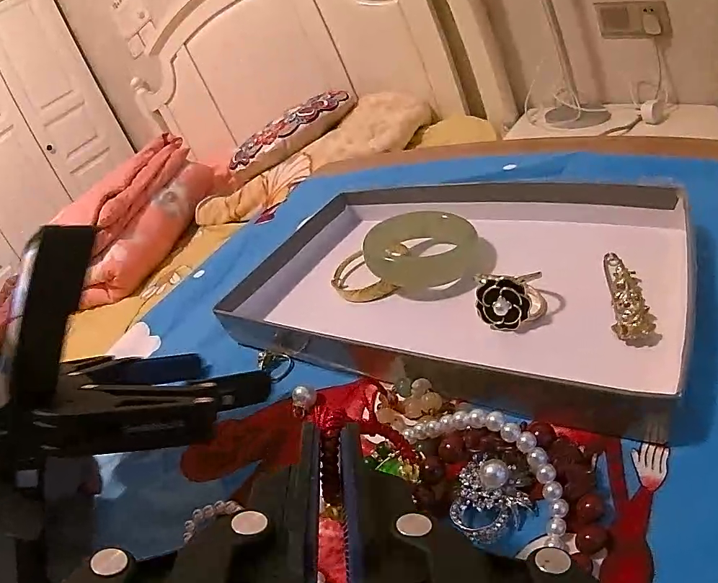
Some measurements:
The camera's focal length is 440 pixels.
Input: Determine the distance from the gold hairpin at pixel (630, 300) to the bedside table at pixel (634, 123). I need it in centimetres. Number only.
Output: 75.9
Input: hey which is further back, the bedside table at pixel (634, 123) or the shallow grey tray at pixel (468, 383)
Output: bedside table
Input: How distant is the shallow grey tray at pixel (468, 383) from pixel (454, 45) (centimetres)? Number only.
Output: 104.4
Input: Which is the closer of the two, pixel (659, 501) or the gold hairpin at pixel (630, 300)?
Output: pixel (659, 501)
Input: Which is nearer to us in this shot, pixel (344, 250) or pixel (316, 118)?
Output: pixel (344, 250)
Input: Looking at this photo, is pixel (627, 22) or pixel (140, 192) farther from where the picture was taken?
Output: pixel (140, 192)
